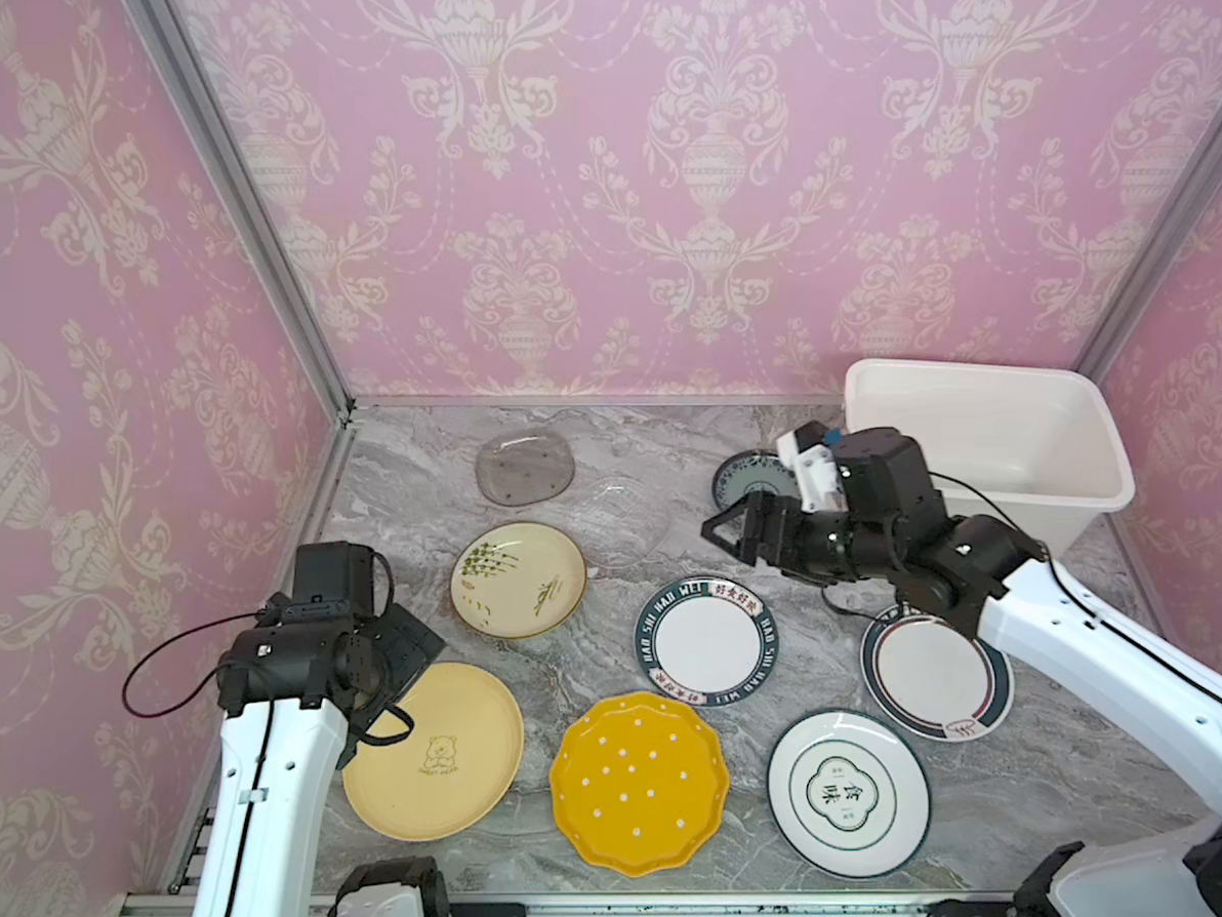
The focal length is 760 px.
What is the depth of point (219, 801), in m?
0.45
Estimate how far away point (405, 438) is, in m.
1.19
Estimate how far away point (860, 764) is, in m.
0.86
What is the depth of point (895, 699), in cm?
91.3
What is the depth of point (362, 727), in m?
0.66
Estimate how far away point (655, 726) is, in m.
0.89
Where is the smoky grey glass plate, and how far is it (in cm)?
(518, 468), 115.1 cm
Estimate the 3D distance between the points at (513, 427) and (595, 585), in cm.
32.8
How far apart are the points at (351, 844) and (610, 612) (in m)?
0.39
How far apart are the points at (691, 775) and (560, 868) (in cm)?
16.8
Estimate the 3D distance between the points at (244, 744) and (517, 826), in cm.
43.6
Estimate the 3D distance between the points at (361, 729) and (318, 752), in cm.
19.0
